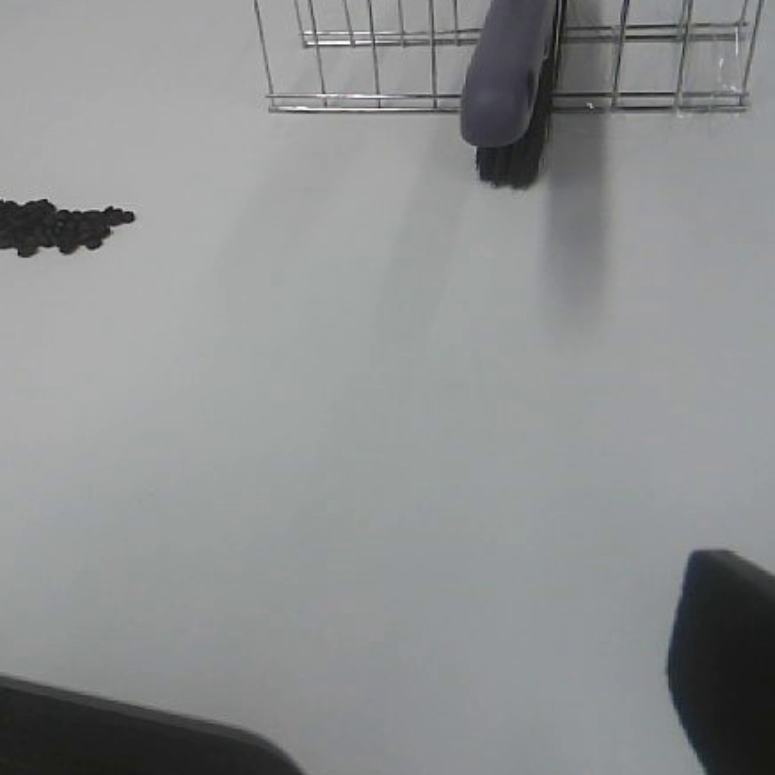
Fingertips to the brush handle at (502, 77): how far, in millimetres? About 289 millimetres.
